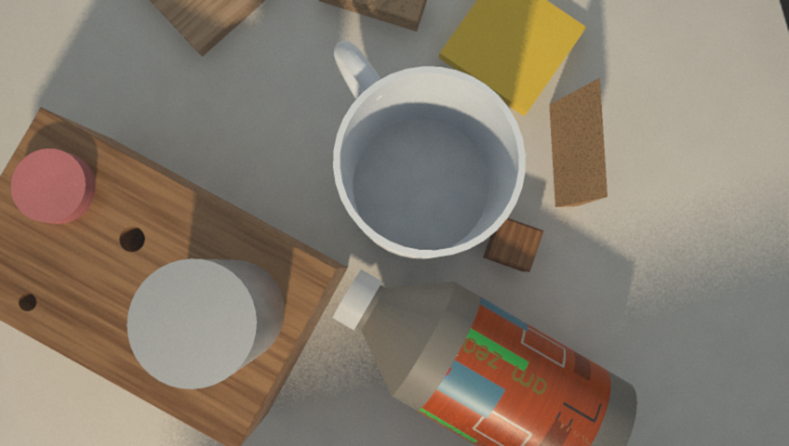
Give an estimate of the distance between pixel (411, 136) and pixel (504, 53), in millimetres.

73

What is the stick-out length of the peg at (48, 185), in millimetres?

10

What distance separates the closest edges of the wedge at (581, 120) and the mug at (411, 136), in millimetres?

36

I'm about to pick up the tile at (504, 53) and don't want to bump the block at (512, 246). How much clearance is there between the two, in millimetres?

64

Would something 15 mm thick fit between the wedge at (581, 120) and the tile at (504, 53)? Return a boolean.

false

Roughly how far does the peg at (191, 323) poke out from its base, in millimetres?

63

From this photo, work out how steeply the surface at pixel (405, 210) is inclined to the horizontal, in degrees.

0

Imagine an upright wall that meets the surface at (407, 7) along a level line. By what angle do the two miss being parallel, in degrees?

90

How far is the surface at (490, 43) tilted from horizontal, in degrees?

0

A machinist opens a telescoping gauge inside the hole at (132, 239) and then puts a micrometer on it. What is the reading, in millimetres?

12

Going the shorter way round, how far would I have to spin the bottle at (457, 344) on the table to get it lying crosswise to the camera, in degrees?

30

